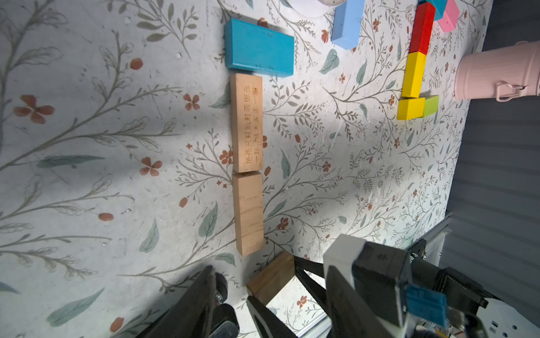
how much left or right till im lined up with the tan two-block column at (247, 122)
1.9 centimetres left.
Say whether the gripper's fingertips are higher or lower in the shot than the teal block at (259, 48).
Lower.
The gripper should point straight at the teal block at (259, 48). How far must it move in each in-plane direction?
0.8 centimetres left and 10.0 centimetres up.
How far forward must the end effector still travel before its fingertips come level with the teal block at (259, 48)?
11.0 centimetres.
